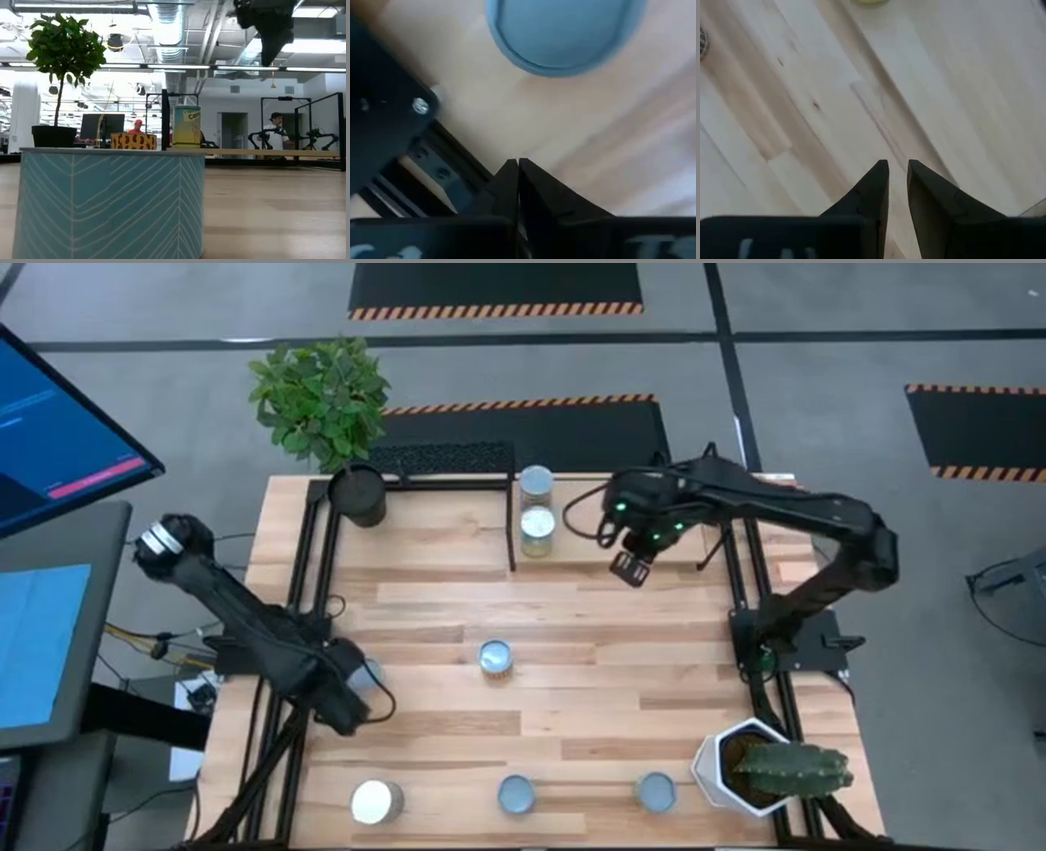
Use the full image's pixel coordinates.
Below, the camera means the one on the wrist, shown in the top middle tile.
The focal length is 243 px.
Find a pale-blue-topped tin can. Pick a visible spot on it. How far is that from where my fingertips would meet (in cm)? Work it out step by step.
Where the fingertips would meet: at (517, 169), depth ≈ 11.0 cm
Pale-blue-topped tin can: at (565, 27), depth ≈ 13.0 cm
Forward = object depth - fingertip depth = 13.0 - 11.0 = 2.0 cm
Right of the fingertips ≈ 2.8 cm
Down from the fingertips ≈ -7.3 cm
Straight-line distance = sqrt(forward^2 + right^2 + down^2) = sqrt(2.0^2 + 2.8^2 + (-7.3)^2) = 8.1 cm
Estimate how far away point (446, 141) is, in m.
0.17
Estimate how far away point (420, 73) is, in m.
0.16
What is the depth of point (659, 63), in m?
0.13
